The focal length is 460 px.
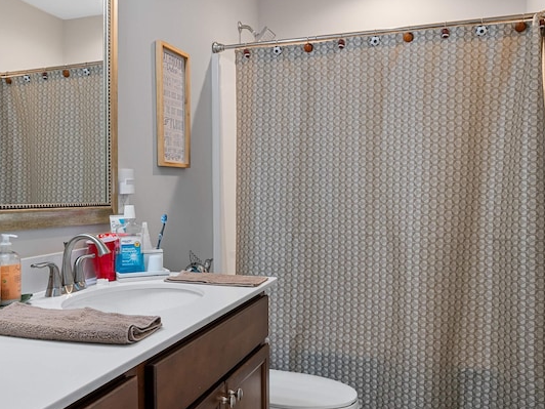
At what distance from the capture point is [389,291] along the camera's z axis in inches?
81.1

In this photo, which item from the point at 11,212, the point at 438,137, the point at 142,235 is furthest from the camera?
the point at 438,137

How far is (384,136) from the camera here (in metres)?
2.07

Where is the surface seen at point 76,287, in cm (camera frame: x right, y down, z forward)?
(-58, 25, 137)

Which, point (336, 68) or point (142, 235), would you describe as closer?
point (142, 235)

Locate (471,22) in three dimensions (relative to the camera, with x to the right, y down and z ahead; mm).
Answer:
(816, -746, 1910)

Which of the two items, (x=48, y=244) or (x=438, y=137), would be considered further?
(x=438, y=137)

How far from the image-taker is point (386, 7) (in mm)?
2836

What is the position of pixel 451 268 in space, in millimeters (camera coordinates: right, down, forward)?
(768, 273, 1975)

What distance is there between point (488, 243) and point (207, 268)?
1.24m

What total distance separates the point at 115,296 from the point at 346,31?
7.37ft

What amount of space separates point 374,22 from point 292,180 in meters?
1.31

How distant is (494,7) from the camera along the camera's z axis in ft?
8.65

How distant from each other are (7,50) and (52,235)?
0.53 m

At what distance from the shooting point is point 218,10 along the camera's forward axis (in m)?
2.53

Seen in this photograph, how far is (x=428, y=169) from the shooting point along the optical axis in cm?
200

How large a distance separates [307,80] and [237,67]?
375 mm

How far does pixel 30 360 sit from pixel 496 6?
112 inches

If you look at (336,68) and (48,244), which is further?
(336,68)

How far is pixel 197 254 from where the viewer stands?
2291 millimetres

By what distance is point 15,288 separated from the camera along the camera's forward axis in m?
1.17

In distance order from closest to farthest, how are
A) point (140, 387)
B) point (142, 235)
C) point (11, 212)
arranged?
point (140, 387)
point (11, 212)
point (142, 235)

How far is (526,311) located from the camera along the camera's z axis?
1.86 metres
